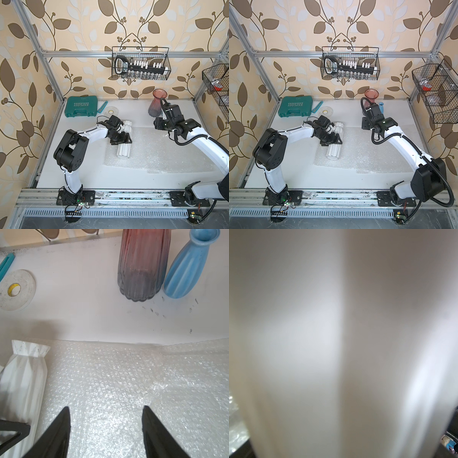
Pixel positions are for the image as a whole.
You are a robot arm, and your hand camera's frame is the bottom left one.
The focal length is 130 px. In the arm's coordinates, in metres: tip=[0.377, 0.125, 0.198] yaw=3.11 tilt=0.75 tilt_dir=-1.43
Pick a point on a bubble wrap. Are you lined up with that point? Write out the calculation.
Bubble wrap: at (116, 387)
Where the gripper would land, going straight down: (117, 392)
Offset right in the image ≈ -0.002 m
Offset up in the image ≈ 0.009 m
Image right, in the arm's axes = (cos(yaw), sin(yaw)) = (cos(3.11), sin(3.11)) = (-1.000, 0.032)
Image up, in the arm's axes = (-sin(yaw), cos(yaw)) = (-0.032, -1.000)
Move = offset right × image right + offset up × image up = -0.002 × (-1.000, 0.032) + 0.009 × (-0.032, -1.000) = (0.002, -0.009) m
New position = tip + move = (0.377, 0.125) + (0.002, -0.009) = (0.379, 0.116) m
Distance to move = √(0.002² + (-0.009)²) = 0.009 m
Lined up (within 0.02 m)? 0.009 < 0.02, so yes
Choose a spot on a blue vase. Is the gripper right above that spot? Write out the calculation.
Blue vase: at (185, 268)
Where the gripper would land, going straight down: (117, 392)
Offset right in the image ≈ 0.124 m
Offset up in the image ≈ 0.196 m
Image right, in the arm's axes = (cos(yaw), sin(yaw)) = (cos(3.11), sin(3.11)) = (-1.000, 0.032)
Image up, in the arm's axes = (-sin(yaw), cos(yaw)) = (-0.032, -1.000)
Move = offset right × image right + offset up × image up = 0.124 × (-1.000, 0.032) + 0.196 × (-0.032, -1.000) = (-0.130, -0.192) m
New position = tip + move = (0.377, 0.125) + (-0.130, -0.192) = (0.247, -0.067) m
Distance to move = √((-0.130)² + (-0.192)²) = 0.232 m
Lined up (within 0.02 m)? 0.232 ≥ 0.02, so no
